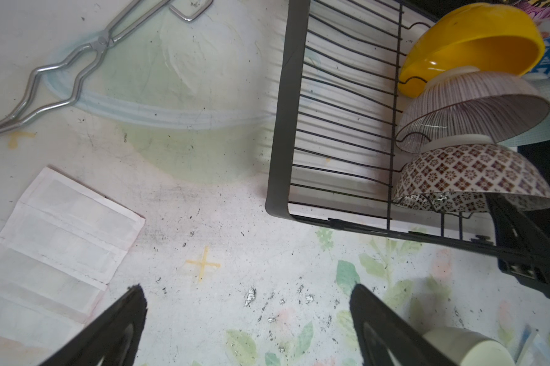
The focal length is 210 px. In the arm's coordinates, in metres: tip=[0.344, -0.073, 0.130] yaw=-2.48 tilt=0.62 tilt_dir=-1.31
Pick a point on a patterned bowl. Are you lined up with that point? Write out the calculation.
Patterned bowl: pixel (448, 177)
Spot straight below the gripper: (215, 247)
Gap right in the image ≈ 0.197 m
Gap up in the image ≈ 0.061 m
Image right, in the arm's axes = (cos(yaw), sin(yaw)) = (cos(-2.48), sin(-2.48)) = (-0.789, -0.614)
Image up, in the arm's axes = (-sin(yaw), cos(yaw)) = (0.614, -0.789)
Move = gap right * image right + gap up * image up = 0.197 * (-0.789, -0.614) + 0.061 * (0.614, -0.789) = (-0.118, -0.169) m
New position = tip + move = (0.344, -0.073) + (-0.118, -0.169) = (0.226, -0.242) m
Length of the move = sqrt((-0.118)^2 + (-0.169)^2) = 0.206 m
Lined up (within 0.02 m)? 0.206 >= 0.02, so no
